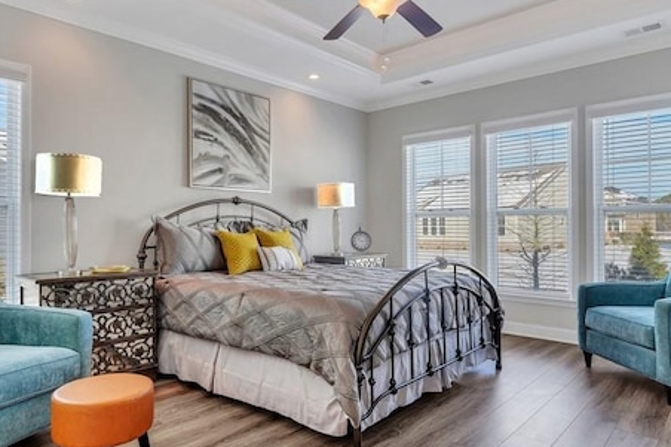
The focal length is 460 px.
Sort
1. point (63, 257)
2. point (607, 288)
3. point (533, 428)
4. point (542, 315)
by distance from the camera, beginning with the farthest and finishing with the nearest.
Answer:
1. point (542, 315)
2. point (607, 288)
3. point (63, 257)
4. point (533, 428)

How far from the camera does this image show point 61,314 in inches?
97.5

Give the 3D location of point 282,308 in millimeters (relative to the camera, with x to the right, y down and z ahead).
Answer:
(-323, 510, 2753)

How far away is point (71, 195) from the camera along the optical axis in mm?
3195

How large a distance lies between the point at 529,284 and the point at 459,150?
175 centimetres

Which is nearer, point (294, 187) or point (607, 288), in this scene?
point (607, 288)

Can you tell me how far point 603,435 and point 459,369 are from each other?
96 cm

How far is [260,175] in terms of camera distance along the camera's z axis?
507 cm

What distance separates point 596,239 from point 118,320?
4.51m

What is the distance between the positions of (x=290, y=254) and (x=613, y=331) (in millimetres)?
2673

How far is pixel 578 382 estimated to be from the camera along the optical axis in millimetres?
3692

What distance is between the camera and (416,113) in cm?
613

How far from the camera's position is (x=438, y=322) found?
3241 mm

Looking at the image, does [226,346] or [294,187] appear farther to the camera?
[294,187]

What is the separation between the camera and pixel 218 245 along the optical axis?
13.6 ft

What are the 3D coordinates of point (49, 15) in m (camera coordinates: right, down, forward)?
(-2.20, -1.60, 3.42)

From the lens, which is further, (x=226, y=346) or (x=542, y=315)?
(x=542, y=315)

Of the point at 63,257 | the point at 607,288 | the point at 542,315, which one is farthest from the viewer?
the point at 542,315

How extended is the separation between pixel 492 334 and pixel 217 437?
2.45m

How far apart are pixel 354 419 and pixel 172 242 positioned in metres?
2.23

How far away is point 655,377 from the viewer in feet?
11.0

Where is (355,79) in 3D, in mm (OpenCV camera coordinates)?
(212, -1668, 5495)

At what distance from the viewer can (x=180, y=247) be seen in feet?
12.6
